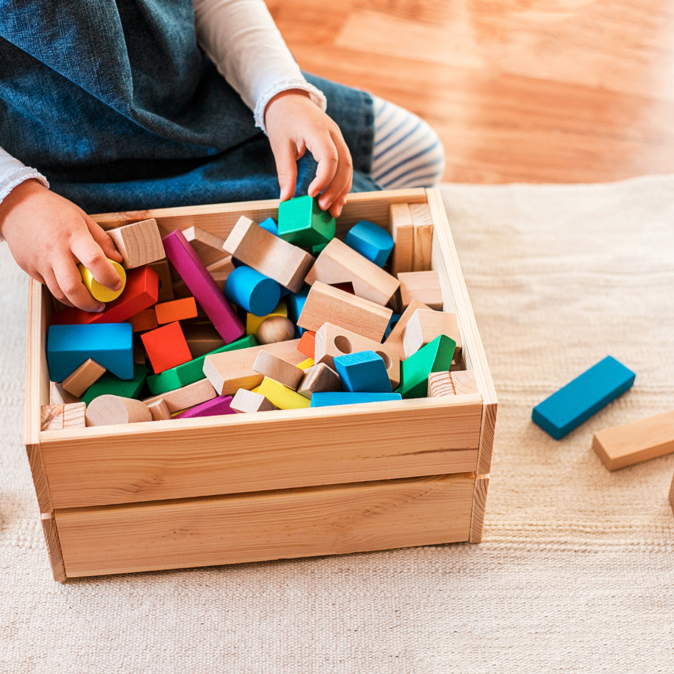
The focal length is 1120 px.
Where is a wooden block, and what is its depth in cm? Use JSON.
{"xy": [202, 286], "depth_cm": 83.4}
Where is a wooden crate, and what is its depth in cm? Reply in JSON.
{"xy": [264, 452], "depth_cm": 73.7}
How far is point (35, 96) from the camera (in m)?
0.836
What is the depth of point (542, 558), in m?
0.826
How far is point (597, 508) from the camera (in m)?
0.858
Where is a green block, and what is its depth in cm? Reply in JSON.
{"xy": [192, 368], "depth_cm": 82.1}
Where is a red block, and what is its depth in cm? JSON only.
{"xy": [123, 304], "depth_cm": 80.6}
